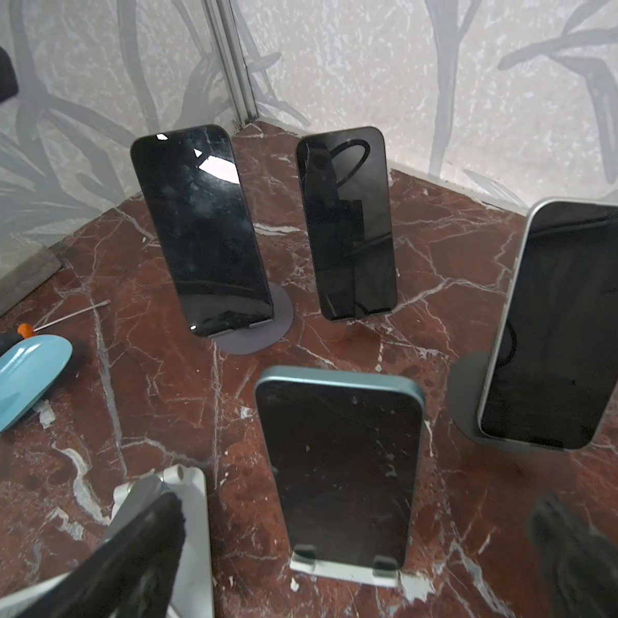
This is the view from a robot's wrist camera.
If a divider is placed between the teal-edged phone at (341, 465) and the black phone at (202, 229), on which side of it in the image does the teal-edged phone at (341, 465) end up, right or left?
Right.
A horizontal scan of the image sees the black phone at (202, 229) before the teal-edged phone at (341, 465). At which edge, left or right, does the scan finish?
Right.
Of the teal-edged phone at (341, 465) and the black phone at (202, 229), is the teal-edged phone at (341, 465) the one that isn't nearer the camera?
No.
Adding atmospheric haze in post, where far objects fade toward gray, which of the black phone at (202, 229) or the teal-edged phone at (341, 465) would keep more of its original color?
The teal-edged phone.
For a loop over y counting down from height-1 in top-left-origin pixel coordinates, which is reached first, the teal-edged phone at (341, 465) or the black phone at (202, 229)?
The teal-edged phone.
